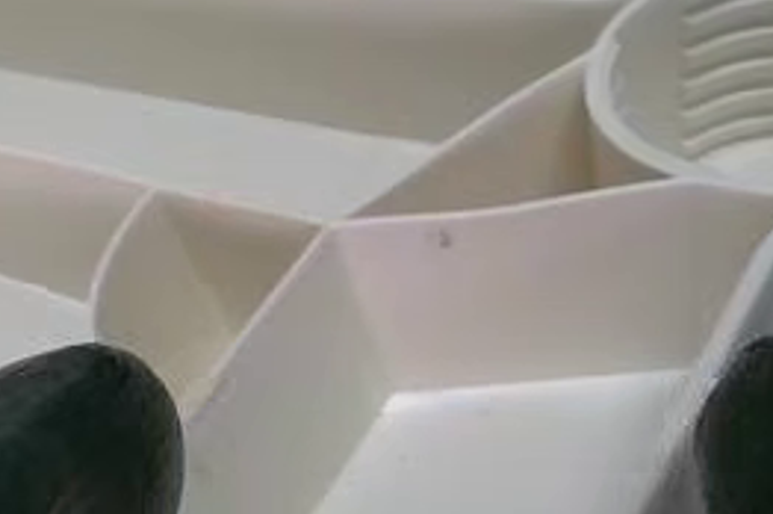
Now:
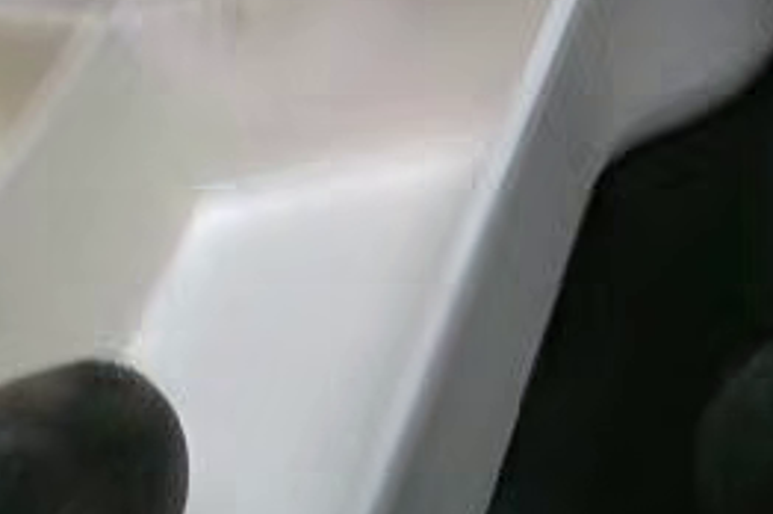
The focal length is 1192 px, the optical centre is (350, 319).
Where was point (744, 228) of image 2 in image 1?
hidden
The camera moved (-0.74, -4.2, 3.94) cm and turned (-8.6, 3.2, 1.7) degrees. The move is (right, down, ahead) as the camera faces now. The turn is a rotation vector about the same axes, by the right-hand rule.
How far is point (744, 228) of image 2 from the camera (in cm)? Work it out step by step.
Match in image 1: hidden, so can't triangulate
Depth by eye ≈ 15.6 cm
